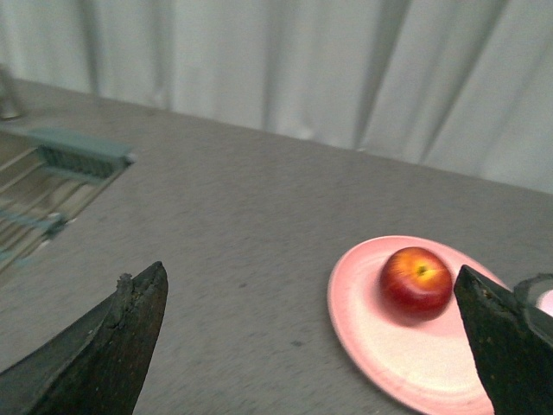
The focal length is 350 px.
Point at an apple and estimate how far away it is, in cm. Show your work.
Position in the image: (416, 280)
Edges: (397, 316), (433, 253)
Size in pixels = √((433 − 397)² + (316 − 253)²) = 73 px
True size ≈ 7.8 cm
Distance from the camera = focal length × true size / size in pixels = 350 × 7.8 / 73 = 37.4 cm
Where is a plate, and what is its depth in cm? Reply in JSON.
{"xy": [421, 363], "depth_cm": 35.9}
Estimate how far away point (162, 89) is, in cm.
73.6
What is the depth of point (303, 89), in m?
0.65
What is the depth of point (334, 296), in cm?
39.2
